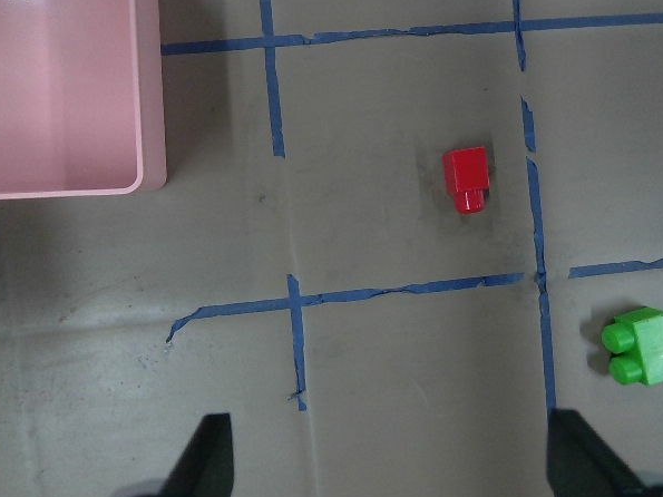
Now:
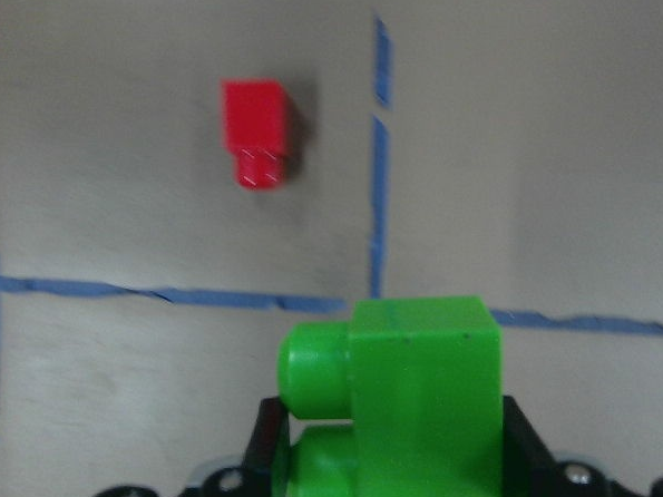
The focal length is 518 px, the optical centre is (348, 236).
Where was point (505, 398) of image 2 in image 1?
on the gripper
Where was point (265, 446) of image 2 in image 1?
on the gripper
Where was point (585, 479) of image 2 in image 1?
on the gripper
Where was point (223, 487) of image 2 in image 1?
on the gripper
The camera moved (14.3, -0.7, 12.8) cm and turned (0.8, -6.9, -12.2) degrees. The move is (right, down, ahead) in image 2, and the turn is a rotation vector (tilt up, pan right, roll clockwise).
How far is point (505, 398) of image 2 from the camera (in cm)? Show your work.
Match in image 1: it moves with the camera, so can't triangulate
Depth by eye ≈ 15.0 cm
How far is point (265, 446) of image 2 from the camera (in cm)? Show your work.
Match in image 1: it moves with the camera, so can't triangulate
Depth by eye ≈ 12.5 cm
